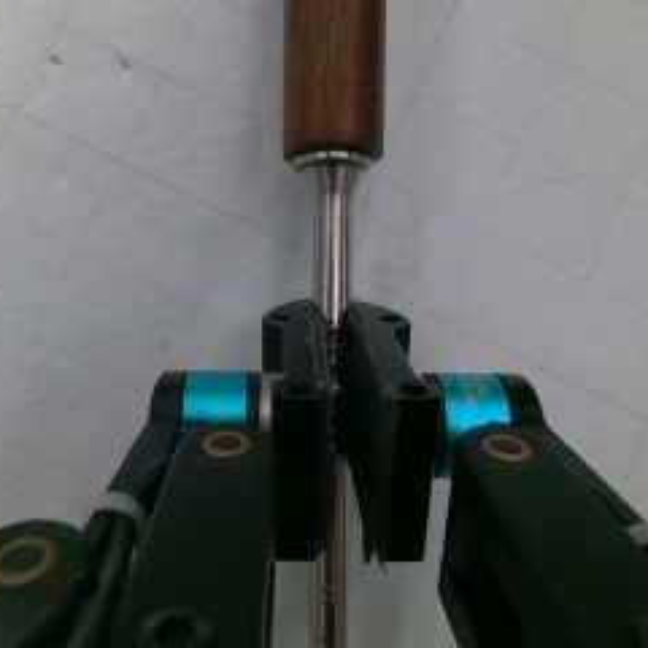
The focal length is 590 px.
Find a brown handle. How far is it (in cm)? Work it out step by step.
Location: (333, 28)
Opposite edges: (287, 80), (382, 81)
Size in the image = sqrt((382 - 287)^2 + (81 - 80)^2) = 95 px
Actual size: about 1.4 cm
Depth = focal length * actual size / size in the image = 590 * 1.4 / 95 = 8.7 cm
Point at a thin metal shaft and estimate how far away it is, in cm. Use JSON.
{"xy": [330, 168], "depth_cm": 9.0}
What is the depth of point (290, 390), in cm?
7.6
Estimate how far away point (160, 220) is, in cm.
11.8
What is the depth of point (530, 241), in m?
0.120
